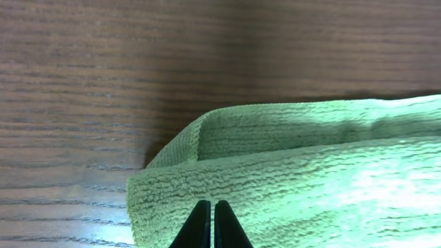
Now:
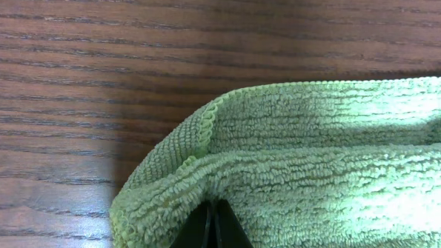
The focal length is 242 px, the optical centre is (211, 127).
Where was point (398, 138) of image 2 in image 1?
[320, 140]
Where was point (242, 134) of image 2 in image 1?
[218, 138]
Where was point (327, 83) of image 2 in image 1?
[273, 104]
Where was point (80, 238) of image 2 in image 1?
[112, 206]
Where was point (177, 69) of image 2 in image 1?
[177, 96]
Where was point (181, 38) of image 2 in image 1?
[180, 77]
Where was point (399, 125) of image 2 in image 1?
[320, 131]
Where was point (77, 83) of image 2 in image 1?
[114, 105]
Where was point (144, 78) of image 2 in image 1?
[156, 102]
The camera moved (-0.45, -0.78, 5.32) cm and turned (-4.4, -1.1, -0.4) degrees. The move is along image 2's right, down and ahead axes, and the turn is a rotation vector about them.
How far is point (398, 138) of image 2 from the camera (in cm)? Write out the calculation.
In image 1: (320, 140)
Lens distortion: small
Corrected for the turn = (320, 140) rotated by (4.4, 1.1, 0.4) degrees = (325, 122)
Parallax in x = 325 - 398 = -73 px
Pixels from centre = 325 - 211 = 114 px
Depth = (focal length * move right - pixels from centre * move ahead) / parallax = (242 * (-0.45) - 114 * 5.32) / (-73) = (-108.9 - 606.48) / (-73) = -715.38 / (-73) = 9.8 cm
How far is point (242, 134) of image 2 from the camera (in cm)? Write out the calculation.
In image 1: (218, 138)
Lens distortion: small
Corrected for the turn = (218, 138) rotated by (4.4, 1.1, 0.4) degrees = (223, 119)
Parallax in x = 223 - 242 = -19 px
Pixels from centre = 223 - 211 = 12 px
Depth = (focal length * move right - pixels from centre * move ahead) / parallax = (242 * (-0.45) - 12 * 5.32) / (-19) = (-108.9 - 63.84) / (-19) = -172.74 / (-19) = 9.1 cm
